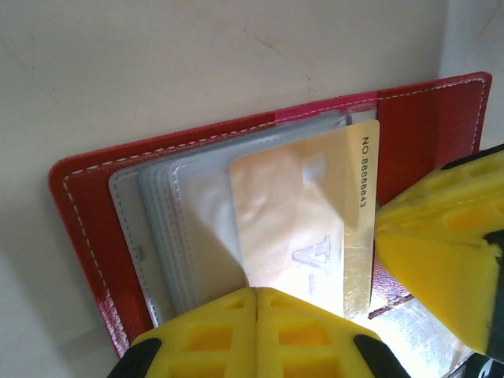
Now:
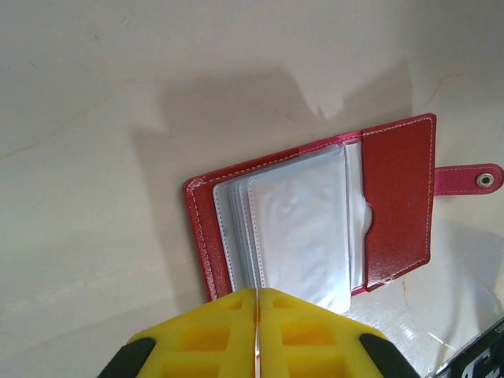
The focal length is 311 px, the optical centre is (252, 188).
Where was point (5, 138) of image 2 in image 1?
out of view
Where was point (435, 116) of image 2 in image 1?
[490, 76]
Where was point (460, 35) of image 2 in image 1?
out of view
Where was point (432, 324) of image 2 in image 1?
hidden
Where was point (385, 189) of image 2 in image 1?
[407, 181]
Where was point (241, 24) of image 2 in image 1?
out of view
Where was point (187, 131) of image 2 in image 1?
[50, 72]
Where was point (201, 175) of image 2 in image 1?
[86, 154]
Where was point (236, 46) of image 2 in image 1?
out of view
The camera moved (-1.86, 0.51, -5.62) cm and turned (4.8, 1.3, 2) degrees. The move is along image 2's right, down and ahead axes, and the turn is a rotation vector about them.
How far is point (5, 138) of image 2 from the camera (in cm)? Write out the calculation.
Match in image 1: out of view, so can't triangulate
Estimated depth ≈ 9.3 cm
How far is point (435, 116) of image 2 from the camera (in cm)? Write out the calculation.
Match in image 1: (490, 76)
Lens distortion: small
Corrected for the turn = (490, 76) rotated by (-4.8, -1.3, -2) degrees = (469, 99)
Parallax in x = 469 - 435 = 34 px
Pixels from centre = 469 - 252 = 217 px
Depth = (focal length * move right - pixels from centre * move ahead) / parallax = (311 * (-1.86) - 217 * (-5.62)) / 34 = (-578.46 - (-1219.54)) / 34 = 641.08 / 34 = 18.9 cm
